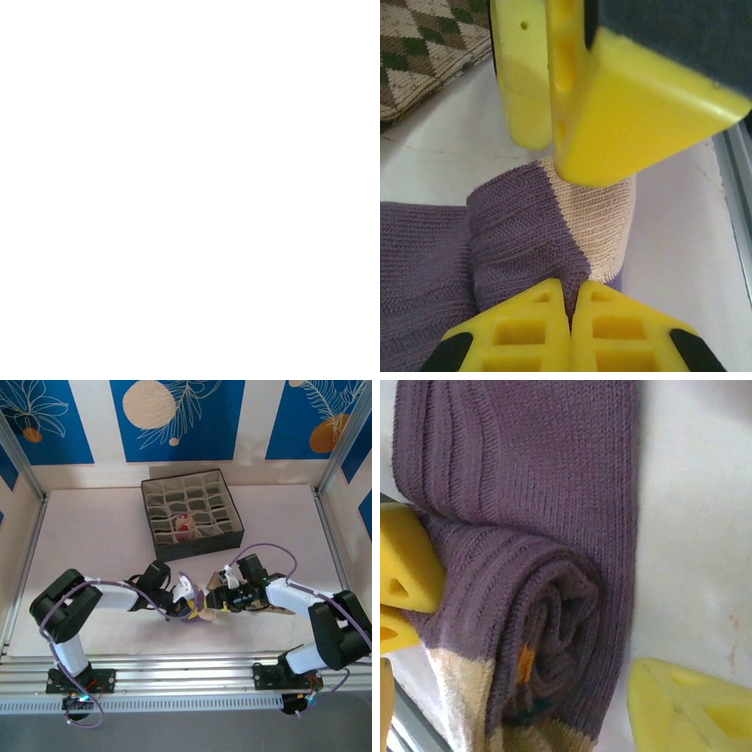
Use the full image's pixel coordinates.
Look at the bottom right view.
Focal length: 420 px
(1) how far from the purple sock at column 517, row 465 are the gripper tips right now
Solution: 0.062 m
